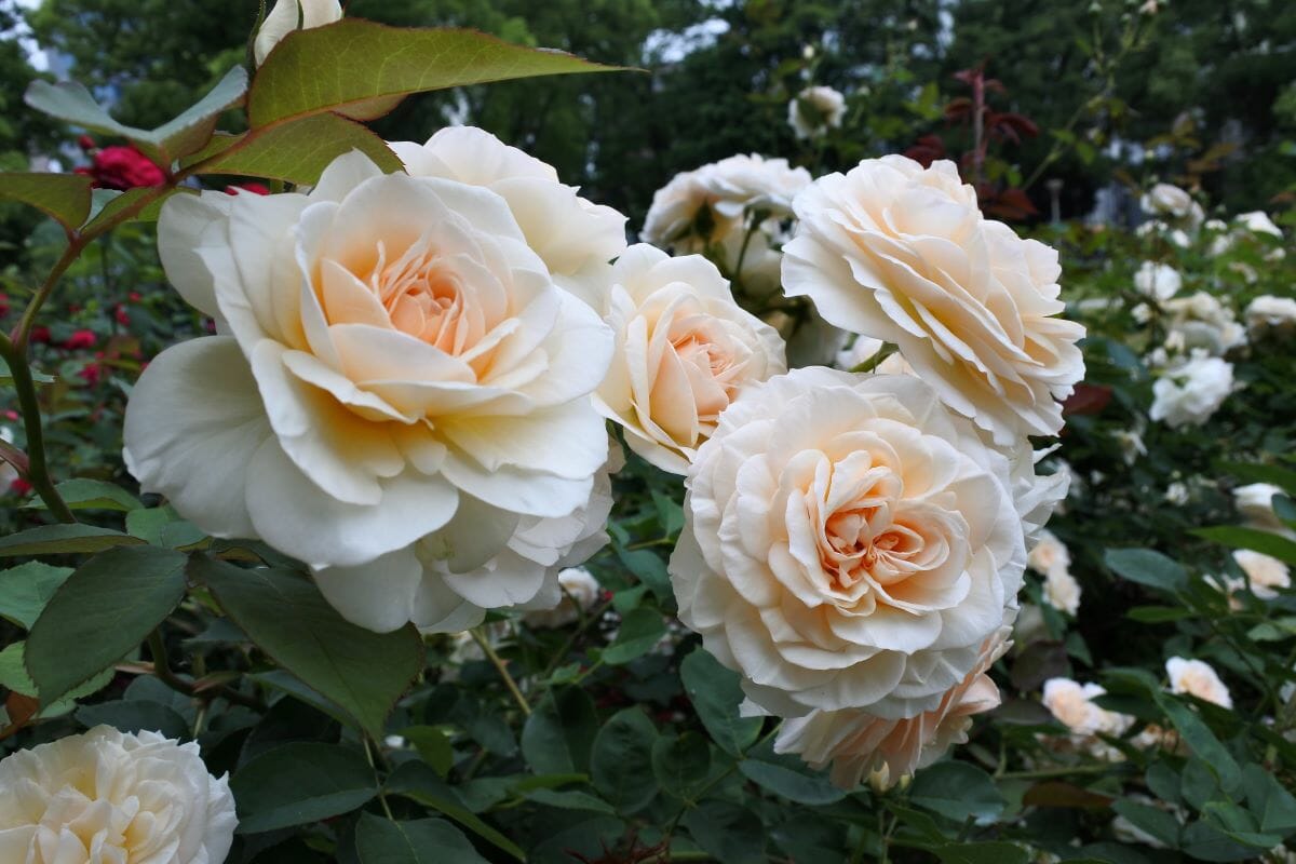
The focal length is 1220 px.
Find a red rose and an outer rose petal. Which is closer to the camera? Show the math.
Red rose: pixel (123, 169), depth ≈ 86.4 cm
Outer rose petal: pixel (197, 432), depth ≈ 22.9 cm
Comparison: 22.9 < 86.4
Closer: outer rose petal
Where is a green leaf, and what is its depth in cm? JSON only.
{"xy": [388, 67], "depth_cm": 24.0}
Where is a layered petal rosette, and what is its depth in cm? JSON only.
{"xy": [378, 394], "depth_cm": 22.6}
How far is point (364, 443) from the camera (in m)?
0.23
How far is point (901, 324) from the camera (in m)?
0.31
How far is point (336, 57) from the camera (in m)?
0.24
